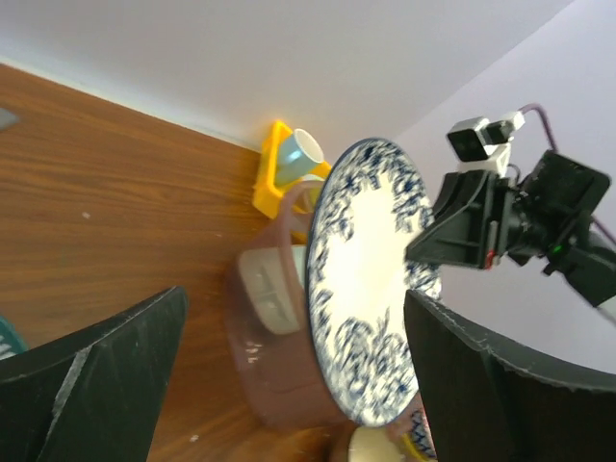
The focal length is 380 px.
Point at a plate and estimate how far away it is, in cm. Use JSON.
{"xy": [372, 209], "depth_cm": 31.0}
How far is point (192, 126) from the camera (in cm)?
68.0
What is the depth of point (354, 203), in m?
0.287
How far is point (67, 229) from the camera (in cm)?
40.1
